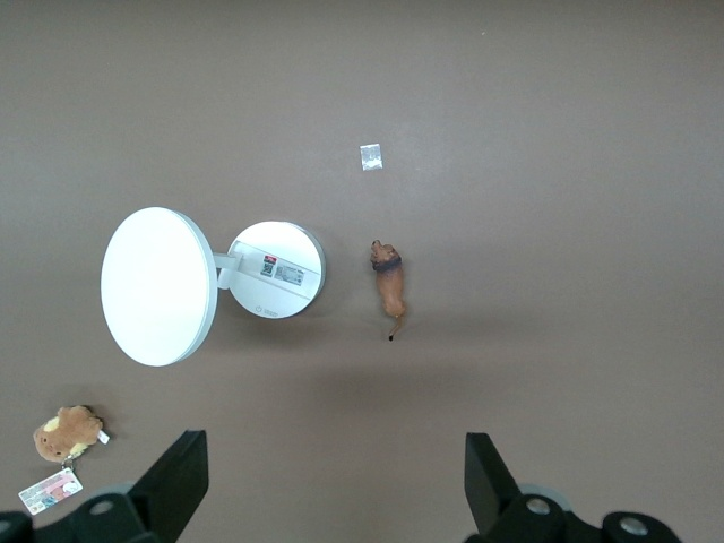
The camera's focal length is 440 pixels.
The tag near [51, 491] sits 23.6 in from the camera.
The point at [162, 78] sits 21.3 in from the camera.
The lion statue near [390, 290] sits 19.8 in from the camera.
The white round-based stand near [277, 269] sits 20.9 in from the camera.
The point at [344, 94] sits 20.9 in from the camera.
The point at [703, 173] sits 20.3 in from the camera.
